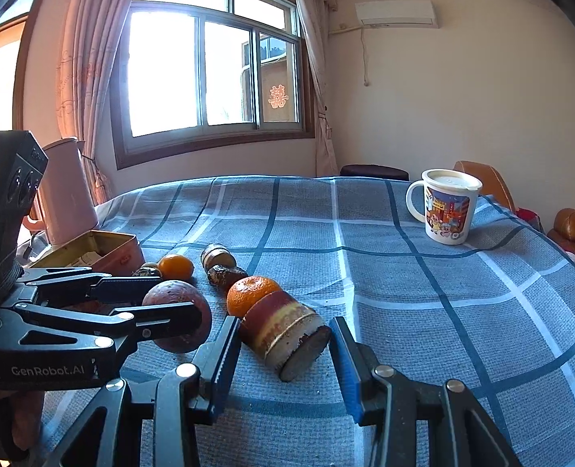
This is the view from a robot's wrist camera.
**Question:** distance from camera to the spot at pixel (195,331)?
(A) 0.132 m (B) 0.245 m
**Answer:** A

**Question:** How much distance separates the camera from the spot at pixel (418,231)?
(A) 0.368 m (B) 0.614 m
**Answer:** A

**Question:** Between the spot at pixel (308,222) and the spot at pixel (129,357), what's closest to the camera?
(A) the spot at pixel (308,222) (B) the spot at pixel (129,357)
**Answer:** B

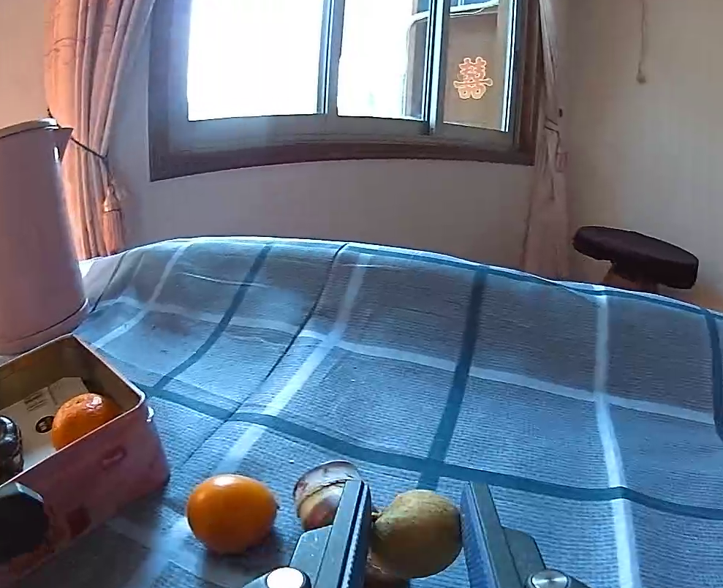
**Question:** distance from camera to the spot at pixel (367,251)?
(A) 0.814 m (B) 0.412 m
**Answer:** B

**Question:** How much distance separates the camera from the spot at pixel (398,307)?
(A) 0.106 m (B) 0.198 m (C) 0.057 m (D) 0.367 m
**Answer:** D

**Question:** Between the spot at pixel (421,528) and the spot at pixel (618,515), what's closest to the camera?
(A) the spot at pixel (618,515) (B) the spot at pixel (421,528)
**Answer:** B

